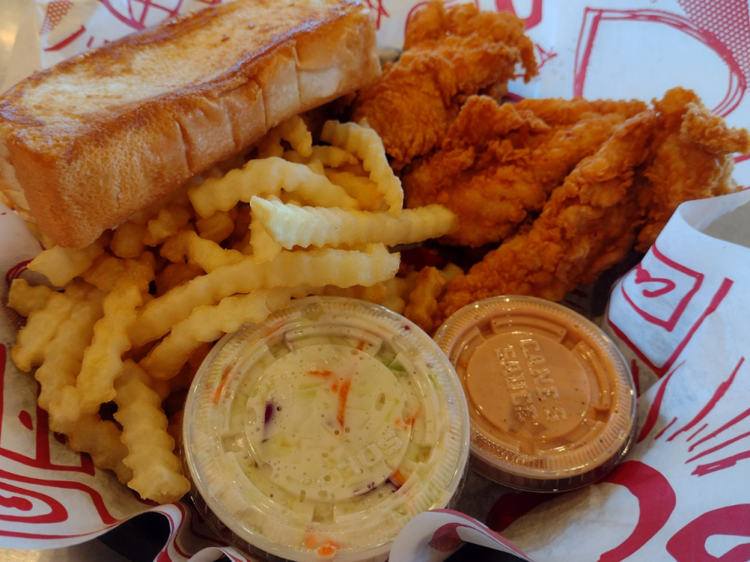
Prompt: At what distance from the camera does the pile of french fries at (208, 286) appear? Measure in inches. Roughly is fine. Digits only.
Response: 8

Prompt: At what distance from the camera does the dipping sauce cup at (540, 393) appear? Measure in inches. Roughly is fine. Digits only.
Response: 9

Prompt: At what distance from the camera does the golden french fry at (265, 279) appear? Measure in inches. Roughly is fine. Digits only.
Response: 8

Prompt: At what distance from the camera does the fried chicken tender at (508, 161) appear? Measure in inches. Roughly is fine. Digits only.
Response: 11

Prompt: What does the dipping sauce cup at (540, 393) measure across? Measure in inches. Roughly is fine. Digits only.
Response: 3

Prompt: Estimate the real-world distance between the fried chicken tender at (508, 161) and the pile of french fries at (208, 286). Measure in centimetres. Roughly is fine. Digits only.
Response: 13

